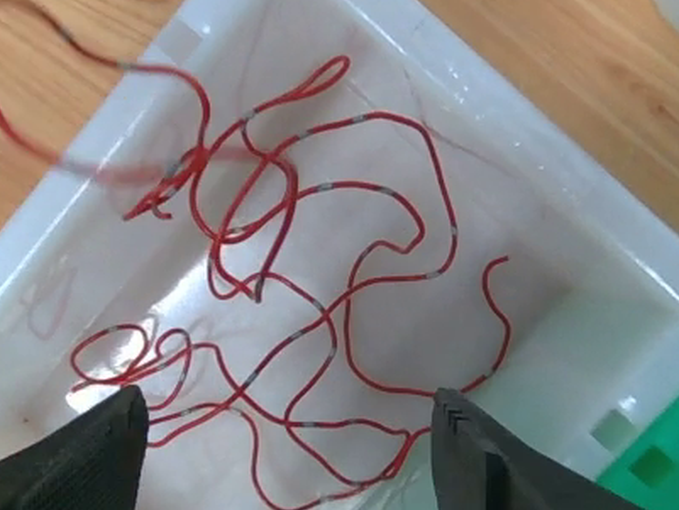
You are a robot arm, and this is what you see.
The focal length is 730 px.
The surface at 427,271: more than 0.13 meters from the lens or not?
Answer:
yep
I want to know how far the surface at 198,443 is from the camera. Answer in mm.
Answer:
roughly 220 millimeters
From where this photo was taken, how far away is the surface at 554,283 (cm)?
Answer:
roughly 21.2 centimeters
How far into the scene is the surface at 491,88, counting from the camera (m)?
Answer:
roughly 0.140 meters
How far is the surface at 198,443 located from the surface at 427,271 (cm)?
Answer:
roughly 8.7 centimeters
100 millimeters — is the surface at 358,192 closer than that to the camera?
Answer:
nope
